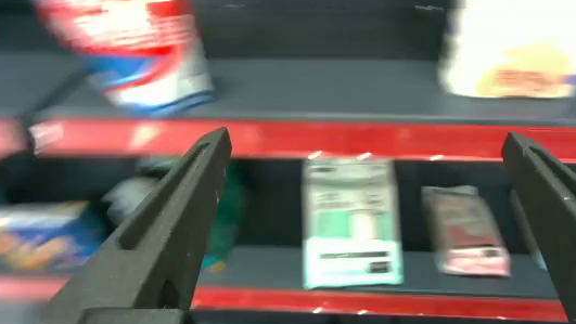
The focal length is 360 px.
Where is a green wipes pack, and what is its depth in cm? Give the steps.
Position in the image: (354, 250)
Edge pixels: (305, 223), (398, 222)
Apparent size = √((398 - 305)² + (223 - 222)²) = 93 px
Real size ≈ 18.1 cm
Distance from the camera = focal length · real size / apparent size = 360 · 18.1 / 93 = 70.1 cm
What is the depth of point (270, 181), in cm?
87.9
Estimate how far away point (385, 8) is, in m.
0.614
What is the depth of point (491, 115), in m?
0.396
